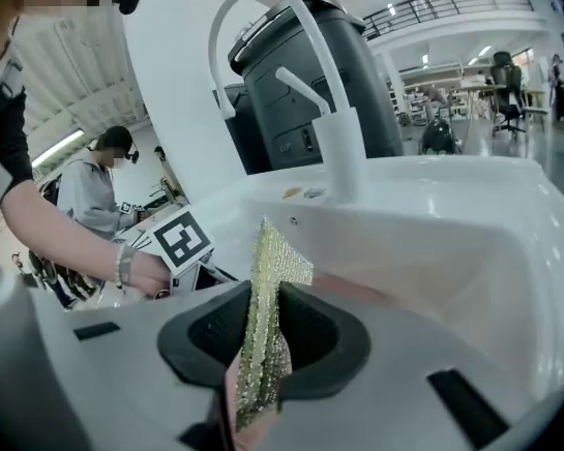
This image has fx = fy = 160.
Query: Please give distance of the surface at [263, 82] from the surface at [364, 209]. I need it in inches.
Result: 25
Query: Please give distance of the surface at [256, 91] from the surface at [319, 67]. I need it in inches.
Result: 12
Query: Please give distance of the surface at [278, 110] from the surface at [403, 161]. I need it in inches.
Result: 21
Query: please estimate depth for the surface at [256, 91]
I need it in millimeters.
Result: 512
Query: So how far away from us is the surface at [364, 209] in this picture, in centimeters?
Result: 18
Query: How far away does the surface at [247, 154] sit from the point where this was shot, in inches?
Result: 33
